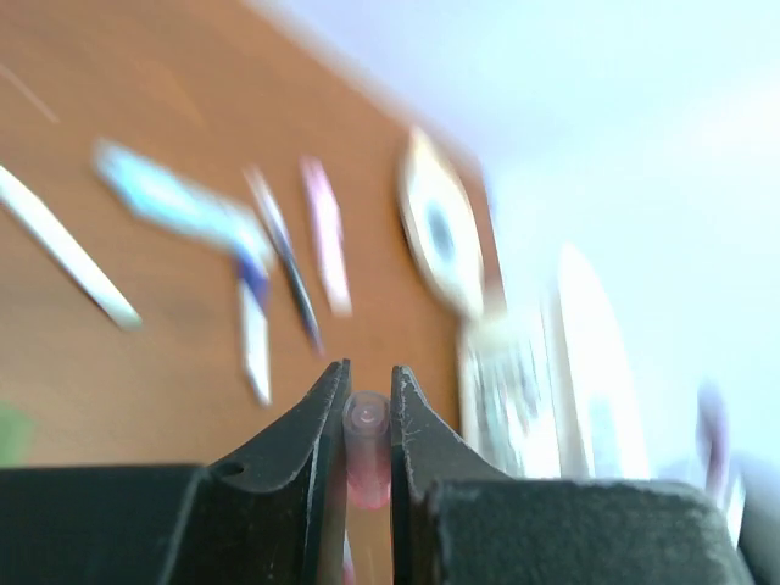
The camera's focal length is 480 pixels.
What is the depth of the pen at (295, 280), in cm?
41.8
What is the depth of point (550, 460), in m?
0.50
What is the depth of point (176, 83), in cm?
36.3
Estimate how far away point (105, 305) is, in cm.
27.7
